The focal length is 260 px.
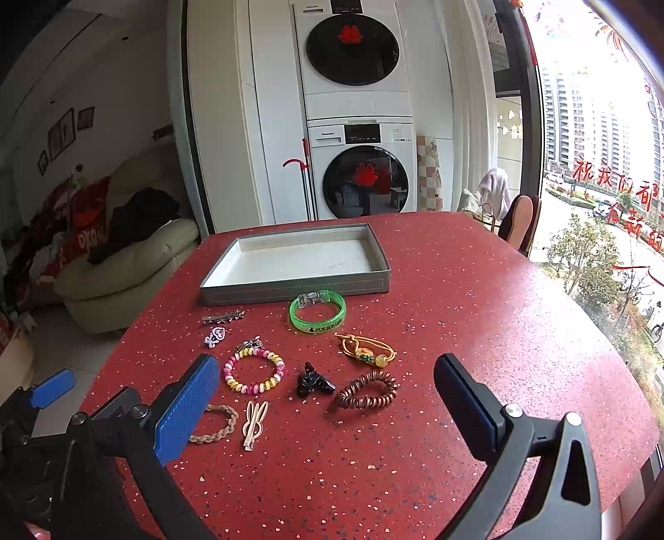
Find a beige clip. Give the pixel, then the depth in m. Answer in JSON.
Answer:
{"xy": [254, 424], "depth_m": 0.204}

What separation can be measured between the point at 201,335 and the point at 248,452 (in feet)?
0.637

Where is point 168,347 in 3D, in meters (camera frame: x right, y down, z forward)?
(-0.223, 0.090, 0.307)

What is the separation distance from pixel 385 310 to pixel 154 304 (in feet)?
1.358

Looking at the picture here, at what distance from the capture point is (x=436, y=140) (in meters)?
1.316

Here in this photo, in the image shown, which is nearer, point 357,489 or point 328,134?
point 357,489

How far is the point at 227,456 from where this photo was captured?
0.175 meters

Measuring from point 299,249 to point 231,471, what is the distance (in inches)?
16.79

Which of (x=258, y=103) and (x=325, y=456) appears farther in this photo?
(x=258, y=103)

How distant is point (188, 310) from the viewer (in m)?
0.380

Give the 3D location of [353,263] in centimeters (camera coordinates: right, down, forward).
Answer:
(4.9, -3.4, 44.1)

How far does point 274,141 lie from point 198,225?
0.620 metres

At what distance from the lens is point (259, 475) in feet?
0.529

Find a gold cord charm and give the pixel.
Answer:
(365, 350)

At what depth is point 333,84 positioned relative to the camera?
1055 mm

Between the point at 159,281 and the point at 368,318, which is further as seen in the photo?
the point at 159,281

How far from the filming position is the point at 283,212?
1484 mm

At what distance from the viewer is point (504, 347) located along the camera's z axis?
242mm

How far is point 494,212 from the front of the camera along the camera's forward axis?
0.860m

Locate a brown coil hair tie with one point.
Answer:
(366,389)
